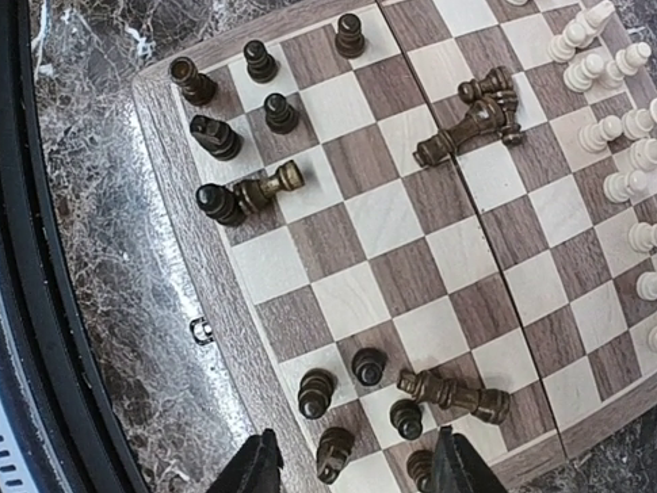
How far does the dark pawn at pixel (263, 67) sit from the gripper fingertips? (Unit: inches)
Something like 7.2 in.
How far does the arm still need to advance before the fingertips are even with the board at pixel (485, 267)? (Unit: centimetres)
About 12.8 cm.
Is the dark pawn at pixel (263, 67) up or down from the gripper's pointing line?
Shift up.
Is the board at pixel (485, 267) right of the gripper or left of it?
For the board at pixel (485, 267), it's right.
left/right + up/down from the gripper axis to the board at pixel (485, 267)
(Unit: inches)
Move the gripper 2.5 in right and 1.2 in down.
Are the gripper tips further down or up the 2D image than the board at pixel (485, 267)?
In the 2D image, the gripper tips appear further down.
